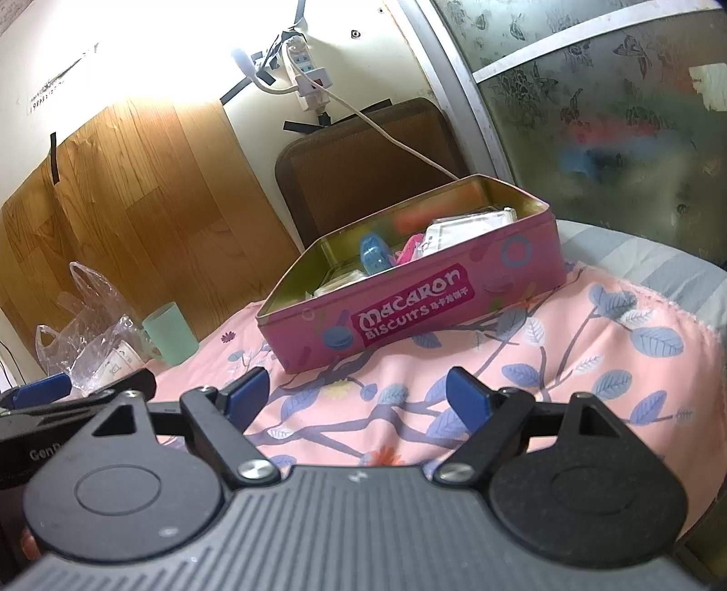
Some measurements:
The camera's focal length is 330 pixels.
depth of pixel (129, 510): 0.038 m
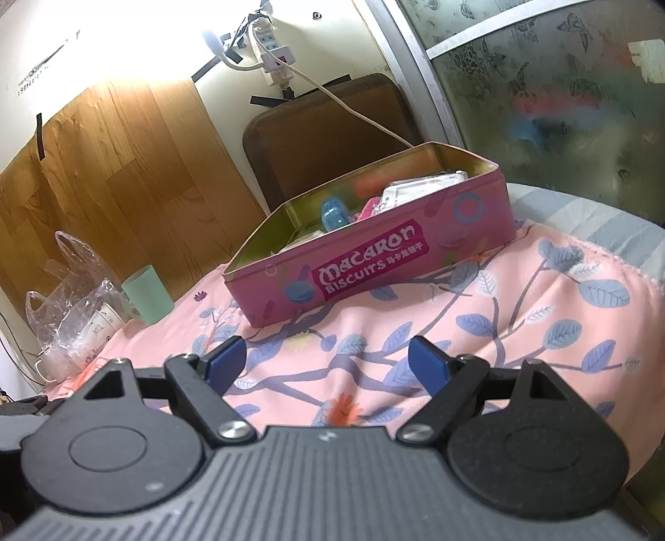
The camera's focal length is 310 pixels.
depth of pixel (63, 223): 0.524 m
